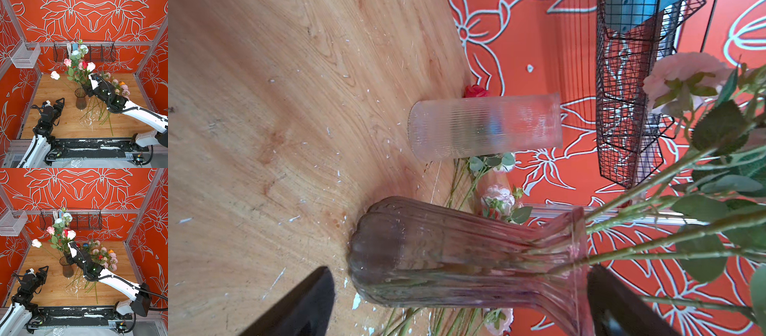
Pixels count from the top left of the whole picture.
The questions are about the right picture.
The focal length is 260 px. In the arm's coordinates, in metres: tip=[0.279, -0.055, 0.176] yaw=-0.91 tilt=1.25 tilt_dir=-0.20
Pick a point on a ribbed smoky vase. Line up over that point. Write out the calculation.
Ribbed smoky vase: at (463, 256)
Going straight down, the gripper lands at: (206, 244)
Offset right in the picture: about 0.128 m
Offset up in the picture: about -0.023 m
Picture right, in the arm's axes = (cos(yaw), sin(yaw)) = (cos(-0.91), sin(-0.91)) = (0.614, -0.790)
Picture up, in the arm's axes = (-sin(yaw), cos(yaw)) = (0.790, 0.614)
Move = offset right * picture right + offset up * picture up = 0.128 * (0.614, -0.790) + (-0.023) * (0.790, 0.614) = (0.060, -0.115) m
New position = tip + move = (0.279, -0.055) + (0.060, -0.115) = (0.339, -0.170) m
Distance to move = sqrt(0.060^2 + (-0.115)^2) = 0.130 m
Lined up already (within 0.02 m)? 0.130 >= 0.02, so no
